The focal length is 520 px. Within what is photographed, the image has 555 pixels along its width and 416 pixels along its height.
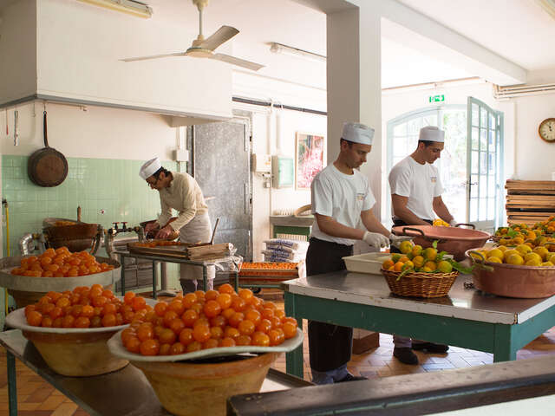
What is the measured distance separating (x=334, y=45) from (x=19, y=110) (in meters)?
3.30

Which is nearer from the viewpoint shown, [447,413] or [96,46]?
[447,413]

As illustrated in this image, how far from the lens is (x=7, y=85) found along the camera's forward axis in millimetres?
4750

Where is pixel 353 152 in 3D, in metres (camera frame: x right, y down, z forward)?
(0.49, -0.35, 3.37)

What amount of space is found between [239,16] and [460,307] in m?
4.23

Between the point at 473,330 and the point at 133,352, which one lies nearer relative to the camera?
the point at 133,352

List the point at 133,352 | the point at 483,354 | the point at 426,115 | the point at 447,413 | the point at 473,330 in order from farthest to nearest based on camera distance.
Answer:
the point at 426,115 > the point at 483,354 > the point at 473,330 > the point at 133,352 > the point at 447,413

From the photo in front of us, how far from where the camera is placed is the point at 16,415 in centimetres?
207

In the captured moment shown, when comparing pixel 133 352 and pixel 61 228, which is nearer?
pixel 133 352

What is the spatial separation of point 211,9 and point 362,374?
3.68 metres

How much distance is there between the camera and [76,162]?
5879 millimetres

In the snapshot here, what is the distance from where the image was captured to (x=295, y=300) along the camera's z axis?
2.62 metres

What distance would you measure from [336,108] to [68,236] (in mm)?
2743

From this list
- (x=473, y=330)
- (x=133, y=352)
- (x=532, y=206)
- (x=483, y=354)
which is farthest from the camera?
(x=532, y=206)

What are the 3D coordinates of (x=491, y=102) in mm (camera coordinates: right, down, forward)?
(3613, -1781, 8844)

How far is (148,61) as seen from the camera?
5.02 meters

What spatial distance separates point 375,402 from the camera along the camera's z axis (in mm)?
634

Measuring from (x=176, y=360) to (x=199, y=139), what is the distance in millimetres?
6295

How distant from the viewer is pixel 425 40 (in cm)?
574

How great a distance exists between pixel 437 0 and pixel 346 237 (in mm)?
3189

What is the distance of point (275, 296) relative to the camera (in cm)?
665

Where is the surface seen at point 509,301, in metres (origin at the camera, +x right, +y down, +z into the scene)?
(0.98, 0.39, 2.21)

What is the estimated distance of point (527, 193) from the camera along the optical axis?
8.33 meters
